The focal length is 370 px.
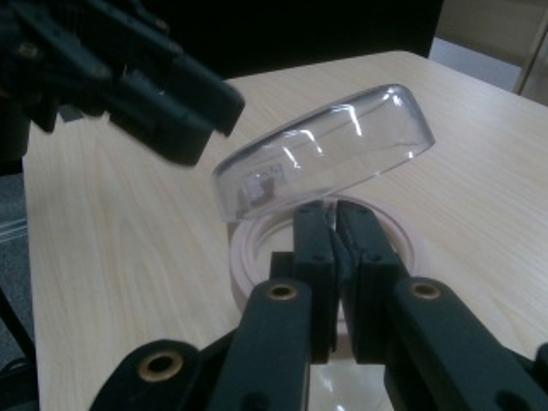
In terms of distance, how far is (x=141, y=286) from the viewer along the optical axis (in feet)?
0.832

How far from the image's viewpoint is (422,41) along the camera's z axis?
1270mm

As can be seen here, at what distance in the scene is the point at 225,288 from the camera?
252 millimetres

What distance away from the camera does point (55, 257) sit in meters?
0.274

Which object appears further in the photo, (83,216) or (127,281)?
(83,216)

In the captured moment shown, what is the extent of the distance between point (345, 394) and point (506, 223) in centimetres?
20.7

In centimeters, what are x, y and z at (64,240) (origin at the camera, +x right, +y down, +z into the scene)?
(-15.7, 2.6, 28.7)

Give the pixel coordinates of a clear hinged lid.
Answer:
[327, 149]

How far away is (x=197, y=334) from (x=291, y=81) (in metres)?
0.414

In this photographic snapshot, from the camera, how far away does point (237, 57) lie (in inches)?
38.12

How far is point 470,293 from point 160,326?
0.201 m

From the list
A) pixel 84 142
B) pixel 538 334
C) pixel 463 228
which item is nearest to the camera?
pixel 538 334

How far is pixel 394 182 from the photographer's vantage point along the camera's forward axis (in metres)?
0.346

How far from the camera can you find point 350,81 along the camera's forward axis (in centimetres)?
54.2

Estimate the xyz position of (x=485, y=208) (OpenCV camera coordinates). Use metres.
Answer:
(0.185, 0.002, 0.314)

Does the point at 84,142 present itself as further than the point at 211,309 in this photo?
Yes

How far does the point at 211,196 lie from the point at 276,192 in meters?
0.227

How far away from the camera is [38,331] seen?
0.228 metres
